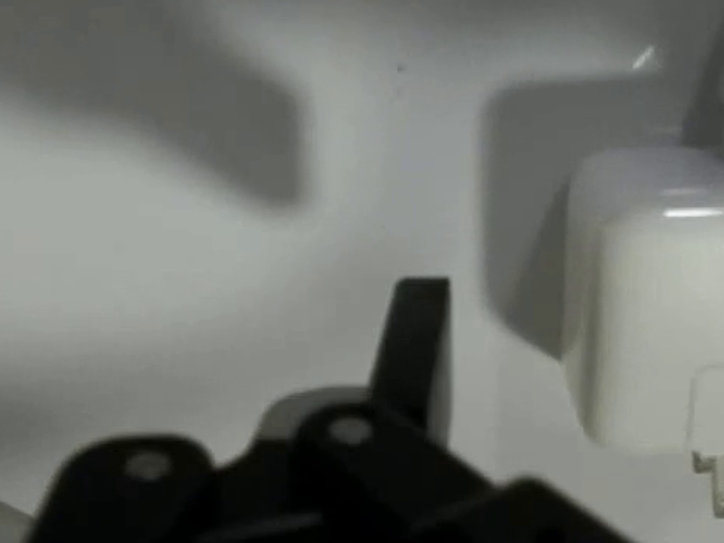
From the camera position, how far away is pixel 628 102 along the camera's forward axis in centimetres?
18.4

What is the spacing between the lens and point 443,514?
0.096 metres

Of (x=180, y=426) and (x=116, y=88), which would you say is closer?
(x=116, y=88)

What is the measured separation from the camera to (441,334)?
0.140 m

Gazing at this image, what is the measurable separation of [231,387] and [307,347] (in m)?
0.016

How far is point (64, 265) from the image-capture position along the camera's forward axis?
0.664 ft

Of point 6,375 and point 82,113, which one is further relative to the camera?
point 6,375

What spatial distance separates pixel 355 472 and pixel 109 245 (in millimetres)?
101

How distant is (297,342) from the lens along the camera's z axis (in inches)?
8.16

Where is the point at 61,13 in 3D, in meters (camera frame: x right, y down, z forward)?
(-0.045, -0.040, 0.183)

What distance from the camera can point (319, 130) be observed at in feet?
0.621

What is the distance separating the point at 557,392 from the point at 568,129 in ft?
0.171

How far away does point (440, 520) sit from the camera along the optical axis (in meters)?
0.095

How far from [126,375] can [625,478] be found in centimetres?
9.5

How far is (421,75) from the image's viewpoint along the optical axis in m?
0.184

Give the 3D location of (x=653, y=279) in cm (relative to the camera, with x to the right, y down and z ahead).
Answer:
(4.4, 0.1, 16.7)

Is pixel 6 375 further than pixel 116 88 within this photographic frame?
Yes
